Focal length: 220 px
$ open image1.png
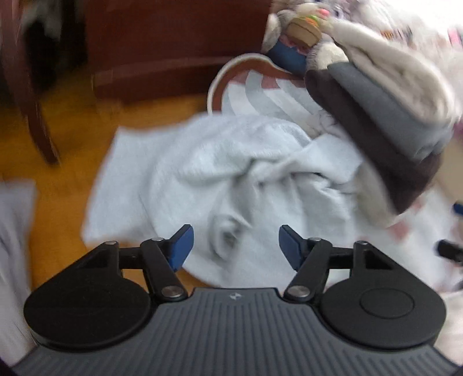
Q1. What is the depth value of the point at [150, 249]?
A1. 0.091 m

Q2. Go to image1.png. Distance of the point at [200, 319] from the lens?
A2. 0.051 m

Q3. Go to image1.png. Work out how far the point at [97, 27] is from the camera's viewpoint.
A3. 0.292 m

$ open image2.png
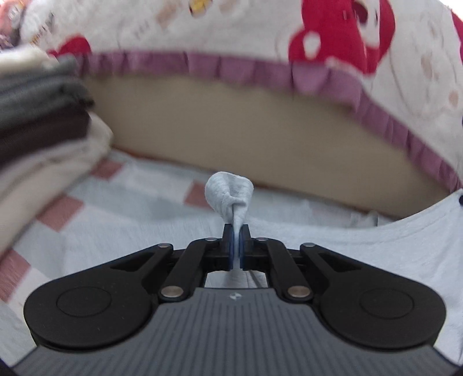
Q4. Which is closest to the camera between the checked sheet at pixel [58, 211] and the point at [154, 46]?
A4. the checked sheet at pixel [58, 211]

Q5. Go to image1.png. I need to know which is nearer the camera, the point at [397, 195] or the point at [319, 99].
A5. the point at [397, 195]

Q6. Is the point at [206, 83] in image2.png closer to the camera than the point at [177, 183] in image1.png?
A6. no

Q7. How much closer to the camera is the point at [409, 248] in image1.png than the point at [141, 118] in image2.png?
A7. 0.103 m

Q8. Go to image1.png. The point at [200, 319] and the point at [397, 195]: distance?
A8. 0.356 m

